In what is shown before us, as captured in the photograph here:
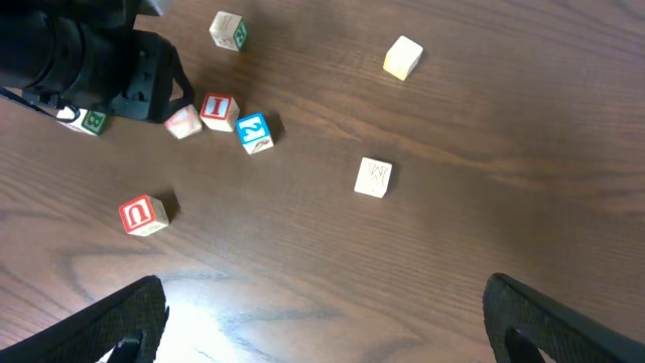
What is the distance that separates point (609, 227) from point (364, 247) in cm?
25.3

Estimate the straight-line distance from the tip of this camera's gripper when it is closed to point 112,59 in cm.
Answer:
23.2

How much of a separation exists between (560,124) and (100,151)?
0.525 meters

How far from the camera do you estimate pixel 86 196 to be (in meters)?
0.360

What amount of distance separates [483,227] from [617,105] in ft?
0.719

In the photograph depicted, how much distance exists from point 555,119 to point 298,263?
0.329 metres

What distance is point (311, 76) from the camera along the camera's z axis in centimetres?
39.1

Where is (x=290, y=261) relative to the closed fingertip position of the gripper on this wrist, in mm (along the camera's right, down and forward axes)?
(-29, 48, 239)

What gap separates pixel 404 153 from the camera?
36.1 centimetres

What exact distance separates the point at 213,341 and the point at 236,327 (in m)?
0.026

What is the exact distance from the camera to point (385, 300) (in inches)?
12.63

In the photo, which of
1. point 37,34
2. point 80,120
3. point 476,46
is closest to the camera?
point 37,34

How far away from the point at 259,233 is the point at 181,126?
14.2 cm

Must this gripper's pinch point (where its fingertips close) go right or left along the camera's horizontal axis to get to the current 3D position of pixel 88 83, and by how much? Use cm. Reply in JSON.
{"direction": "left", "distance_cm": 15.6}

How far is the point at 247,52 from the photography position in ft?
1.321

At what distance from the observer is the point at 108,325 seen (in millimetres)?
76

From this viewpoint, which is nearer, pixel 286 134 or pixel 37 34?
pixel 37 34

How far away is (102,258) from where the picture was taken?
341 millimetres

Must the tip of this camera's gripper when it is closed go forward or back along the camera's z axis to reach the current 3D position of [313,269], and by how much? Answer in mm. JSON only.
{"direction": "forward", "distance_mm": 236}

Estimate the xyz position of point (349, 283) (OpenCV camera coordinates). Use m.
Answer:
(0.030, 0.104, 0.326)

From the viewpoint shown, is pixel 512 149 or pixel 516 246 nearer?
pixel 516 246

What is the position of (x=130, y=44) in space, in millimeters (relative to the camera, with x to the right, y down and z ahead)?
(-142, -102, 244)

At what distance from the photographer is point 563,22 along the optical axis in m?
0.402

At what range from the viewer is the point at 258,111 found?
381 mm

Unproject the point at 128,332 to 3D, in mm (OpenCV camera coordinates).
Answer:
(-49, 39, 83)

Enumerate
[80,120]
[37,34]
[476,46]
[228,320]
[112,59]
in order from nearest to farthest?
[37,34], [112,59], [228,320], [80,120], [476,46]

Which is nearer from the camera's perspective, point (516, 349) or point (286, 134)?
point (516, 349)
